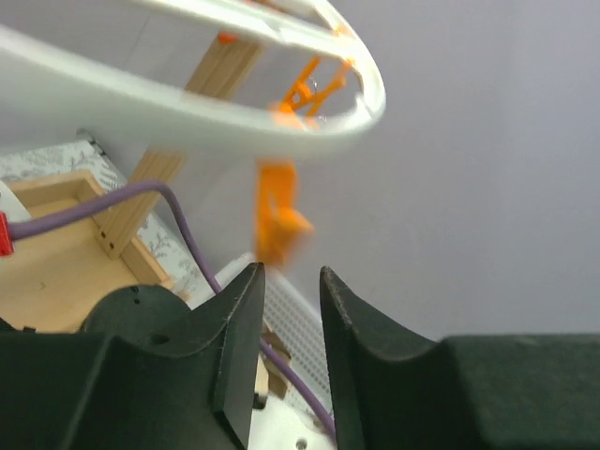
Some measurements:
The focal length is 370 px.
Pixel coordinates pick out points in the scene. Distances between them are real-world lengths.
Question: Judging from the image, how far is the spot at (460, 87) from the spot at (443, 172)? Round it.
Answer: approximately 0.11 meters

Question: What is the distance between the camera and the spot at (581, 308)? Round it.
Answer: approximately 0.48 meters

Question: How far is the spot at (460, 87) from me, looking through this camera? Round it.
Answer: approximately 0.45 meters

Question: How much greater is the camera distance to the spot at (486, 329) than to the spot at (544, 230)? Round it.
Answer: approximately 0.08 meters

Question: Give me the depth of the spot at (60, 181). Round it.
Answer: approximately 0.55 meters

